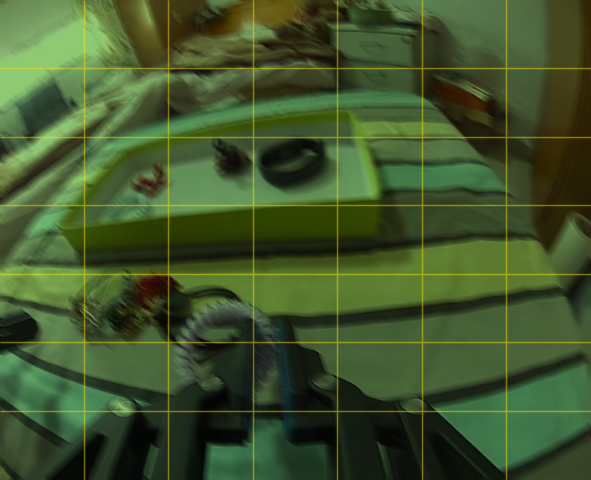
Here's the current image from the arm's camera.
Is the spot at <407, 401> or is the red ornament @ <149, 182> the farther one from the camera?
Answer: red ornament @ <149, 182>
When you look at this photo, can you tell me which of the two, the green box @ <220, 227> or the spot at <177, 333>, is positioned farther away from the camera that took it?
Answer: green box @ <220, 227>
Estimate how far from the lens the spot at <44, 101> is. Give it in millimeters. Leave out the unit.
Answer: 1547
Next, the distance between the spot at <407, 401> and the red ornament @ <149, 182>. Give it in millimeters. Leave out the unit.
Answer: 287
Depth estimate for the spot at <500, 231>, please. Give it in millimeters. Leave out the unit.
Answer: 177
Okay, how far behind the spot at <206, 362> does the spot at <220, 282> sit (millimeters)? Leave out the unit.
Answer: 39
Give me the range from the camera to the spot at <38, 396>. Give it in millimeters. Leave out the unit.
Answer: 116
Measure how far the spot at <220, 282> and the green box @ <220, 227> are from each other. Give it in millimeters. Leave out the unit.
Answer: 37
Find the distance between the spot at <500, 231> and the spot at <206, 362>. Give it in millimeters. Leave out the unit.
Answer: 222
